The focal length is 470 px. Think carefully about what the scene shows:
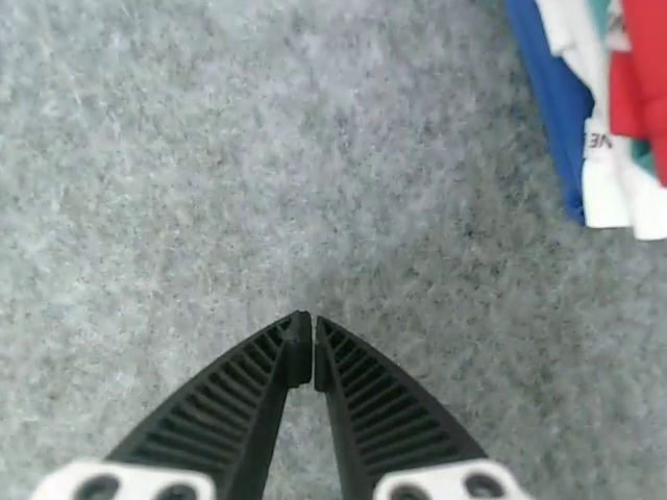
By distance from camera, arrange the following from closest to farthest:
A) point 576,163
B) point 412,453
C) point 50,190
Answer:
point 412,453 < point 576,163 < point 50,190

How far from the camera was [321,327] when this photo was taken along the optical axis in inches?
4.80

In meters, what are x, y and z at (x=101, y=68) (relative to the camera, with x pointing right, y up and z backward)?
(-0.076, 0.057, -0.148)

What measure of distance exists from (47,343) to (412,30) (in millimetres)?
145

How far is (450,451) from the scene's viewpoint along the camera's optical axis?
0.085 m

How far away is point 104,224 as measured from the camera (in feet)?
0.472

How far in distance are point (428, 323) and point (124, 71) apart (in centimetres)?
12.1

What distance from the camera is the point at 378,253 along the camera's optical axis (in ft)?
0.448

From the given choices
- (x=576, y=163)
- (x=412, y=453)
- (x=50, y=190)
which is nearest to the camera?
(x=412, y=453)

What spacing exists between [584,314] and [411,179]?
2.41 inches

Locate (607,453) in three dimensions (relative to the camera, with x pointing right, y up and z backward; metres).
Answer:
(0.072, -0.056, -0.129)

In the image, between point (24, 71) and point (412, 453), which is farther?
point (24, 71)

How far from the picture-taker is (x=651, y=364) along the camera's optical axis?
129mm

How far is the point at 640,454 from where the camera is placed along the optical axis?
0.128m

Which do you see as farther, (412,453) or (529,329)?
(529,329)

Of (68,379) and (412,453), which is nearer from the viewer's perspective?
(412,453)

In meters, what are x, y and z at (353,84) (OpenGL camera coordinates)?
(0.003, 0.050, -0.141)

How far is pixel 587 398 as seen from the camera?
13.0 centimetres

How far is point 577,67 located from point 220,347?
0.120 meters

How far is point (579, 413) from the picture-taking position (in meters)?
0.130

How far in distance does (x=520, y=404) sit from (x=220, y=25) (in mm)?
143

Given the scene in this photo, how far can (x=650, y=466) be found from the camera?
0.127 metres

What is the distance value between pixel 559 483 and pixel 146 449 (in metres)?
0.108
